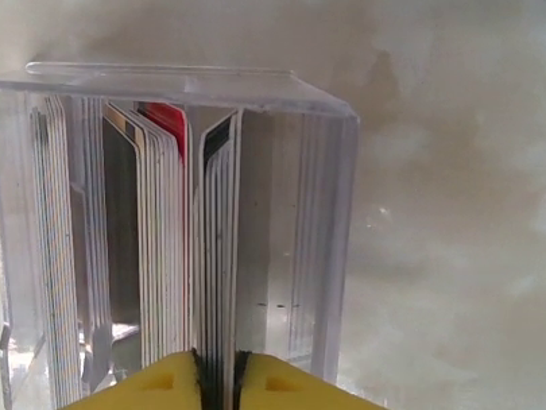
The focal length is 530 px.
Query: Need to know if the spot at x=418, y=27 is further from the camera than the spot at x=55, y=41. Reply YES or NO.
Result: NO
Query: From where this photo was taken, how far away is the spot at x=469, y=154 in centimeters? Leave out the unit.
Result: 15.4
Query: Guess how far the spot at x=371, y=8 is from the lens. In centimeters, please. Leave out the unit.
Result: 14.9
Query: From the camera, how far is the spot at x=464, y=68 in centimeters? Leave out the unit.
Result: 14.8
Query: how far is it the spot at x=260, y=34 to the spot at x=469, y=154
In centimeters, please. Leave out the unit.
Result: 6.9
Query: Depth to the spot at x=260, y=34, please. In centimeters, please. Leave out the unit.
Result: 15.6
Query: camera to the spot at x=494, y=194 distance pls
In centimeters, please. Leave out the unit.
Result: 15.6
Query: The spot at x=371, y=8 from the spot at x=418, y=27, distance in centimeters? Leave out the unit.
Result: 1.4
